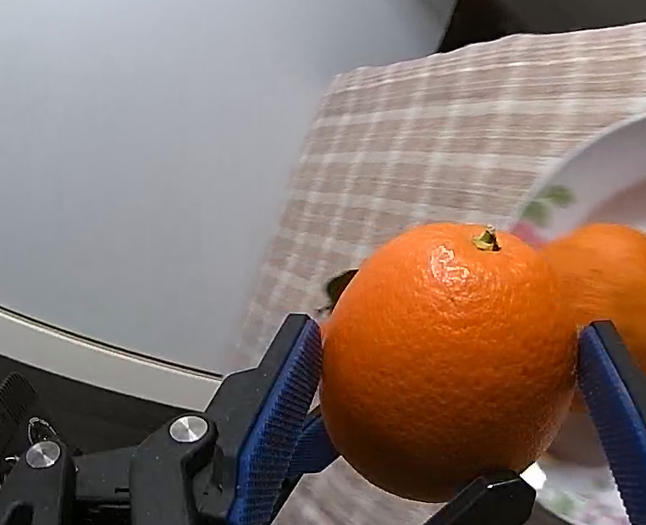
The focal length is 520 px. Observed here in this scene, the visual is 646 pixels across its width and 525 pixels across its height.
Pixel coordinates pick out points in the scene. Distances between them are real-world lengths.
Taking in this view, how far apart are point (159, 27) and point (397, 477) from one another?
18.41 inches

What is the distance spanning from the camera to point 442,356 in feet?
0.34

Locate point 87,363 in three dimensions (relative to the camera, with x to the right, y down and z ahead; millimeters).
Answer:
(-234, 102, 471)

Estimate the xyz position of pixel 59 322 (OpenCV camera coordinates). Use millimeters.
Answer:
(-258, 63, 460)

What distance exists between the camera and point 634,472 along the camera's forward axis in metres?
0.07

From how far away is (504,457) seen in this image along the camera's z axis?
10.6 cm

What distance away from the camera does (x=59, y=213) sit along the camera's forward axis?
443mm

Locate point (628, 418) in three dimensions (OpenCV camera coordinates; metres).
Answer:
(0.049, 0.028, 0.074)

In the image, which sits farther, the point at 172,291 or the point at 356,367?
the point at 172,291

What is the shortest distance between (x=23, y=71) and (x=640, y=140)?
48.0 cm

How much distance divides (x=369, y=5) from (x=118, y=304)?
426 mm

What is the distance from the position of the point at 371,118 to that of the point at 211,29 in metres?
0.20

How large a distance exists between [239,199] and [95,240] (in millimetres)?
154

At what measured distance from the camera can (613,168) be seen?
0.20m

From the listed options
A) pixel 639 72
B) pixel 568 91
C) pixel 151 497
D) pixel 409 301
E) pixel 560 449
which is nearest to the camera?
pixel 151 497

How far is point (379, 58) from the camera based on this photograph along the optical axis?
22.66 inches

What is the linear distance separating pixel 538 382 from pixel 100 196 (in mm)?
447

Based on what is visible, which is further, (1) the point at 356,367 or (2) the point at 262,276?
(2) the point at 262,276

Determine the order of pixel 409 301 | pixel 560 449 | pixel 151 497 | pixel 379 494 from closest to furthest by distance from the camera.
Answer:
pixel 151 497, pixel 409 301, pixel 560 449, pixel 379 494

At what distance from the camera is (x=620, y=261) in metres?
0.15

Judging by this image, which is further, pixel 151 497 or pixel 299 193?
pixel 299 193

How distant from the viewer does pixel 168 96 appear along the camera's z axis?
0.47 metres

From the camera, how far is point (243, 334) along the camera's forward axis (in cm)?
49.3
